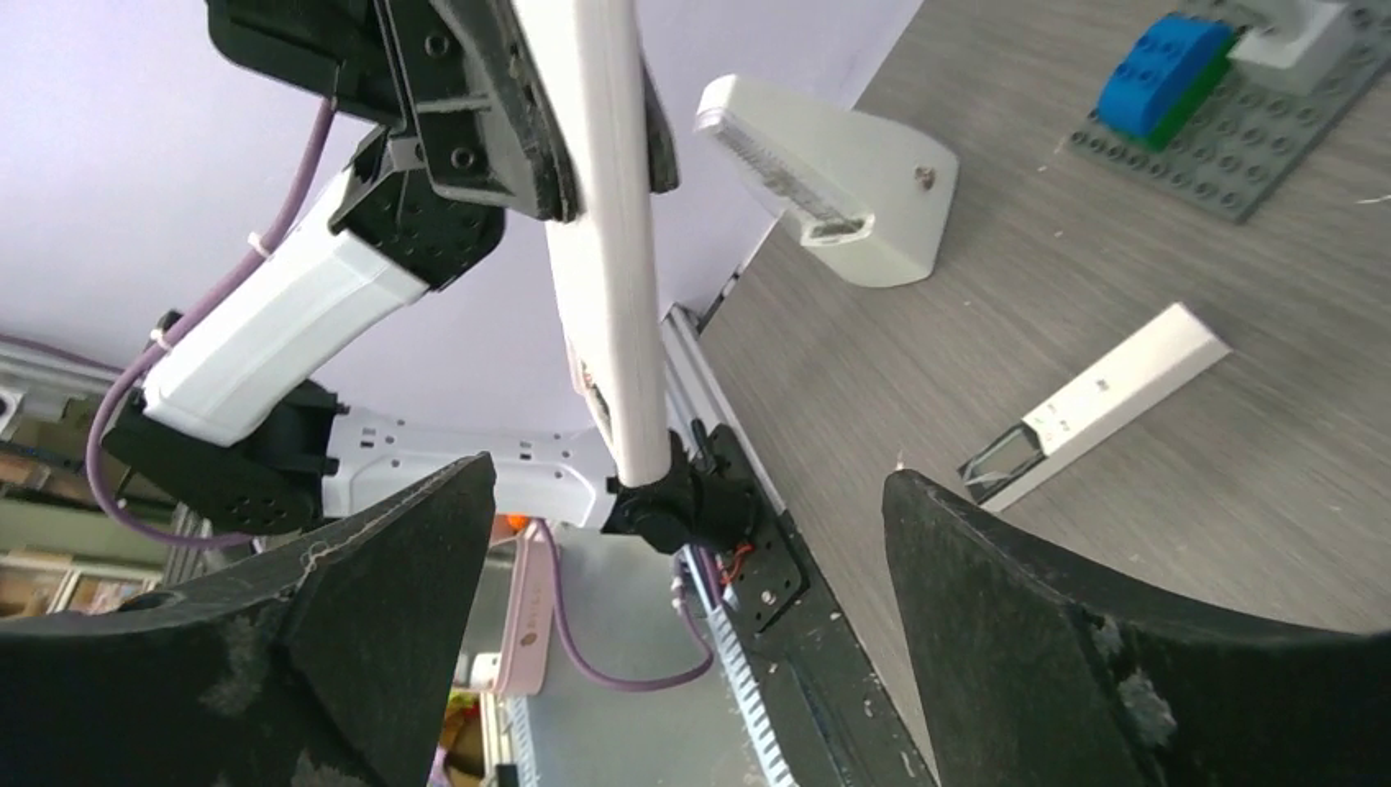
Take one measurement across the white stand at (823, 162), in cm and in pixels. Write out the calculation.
Real size ≈ 10.7 cm
Endpoints: (800, 240), (840, 108)
Apparent size = sqrt((840 - 800)^2 + (240 - 108)^2) = 138 px
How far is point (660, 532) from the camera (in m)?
0.544
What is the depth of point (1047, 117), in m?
0.489
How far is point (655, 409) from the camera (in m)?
0.184
